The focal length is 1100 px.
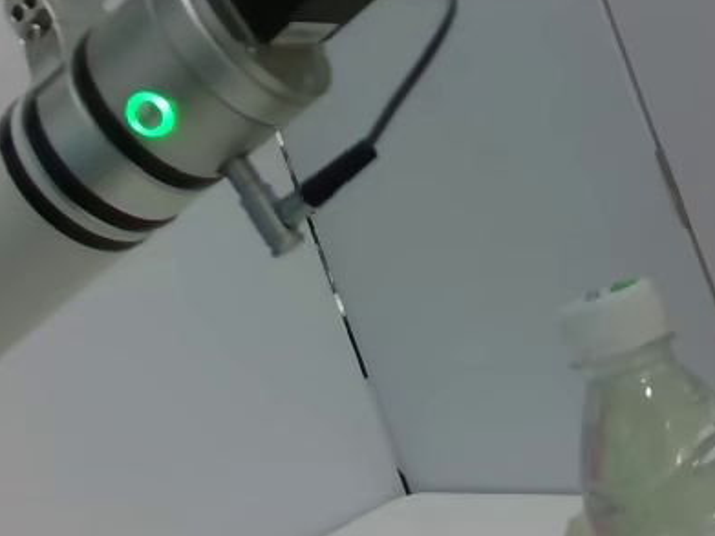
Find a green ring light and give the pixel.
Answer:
(149, 114)

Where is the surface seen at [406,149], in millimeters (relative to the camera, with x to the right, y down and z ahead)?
(37, -89, 822)

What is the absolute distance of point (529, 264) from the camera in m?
0.75

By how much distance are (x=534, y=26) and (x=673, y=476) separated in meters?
0.41

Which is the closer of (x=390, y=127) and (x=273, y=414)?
(x=390, y=127)

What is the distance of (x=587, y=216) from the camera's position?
693 millimetres

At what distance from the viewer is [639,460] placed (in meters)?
0.33

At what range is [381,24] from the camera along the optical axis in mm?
799

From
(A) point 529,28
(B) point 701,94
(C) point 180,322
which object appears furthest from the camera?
(C) point 180,322

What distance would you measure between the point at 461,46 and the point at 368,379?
34.8 cm

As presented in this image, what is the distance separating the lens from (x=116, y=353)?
88.5cm

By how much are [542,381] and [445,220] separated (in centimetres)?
13.5

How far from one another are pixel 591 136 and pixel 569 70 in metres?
0.04

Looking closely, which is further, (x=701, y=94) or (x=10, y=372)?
(x=10, y=372)

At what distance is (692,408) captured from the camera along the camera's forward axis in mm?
332

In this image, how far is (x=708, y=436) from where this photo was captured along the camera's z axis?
1.077ft

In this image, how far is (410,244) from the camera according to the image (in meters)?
0.86

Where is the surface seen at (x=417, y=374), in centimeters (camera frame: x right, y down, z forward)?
(4.9, 8.6, 90.9)
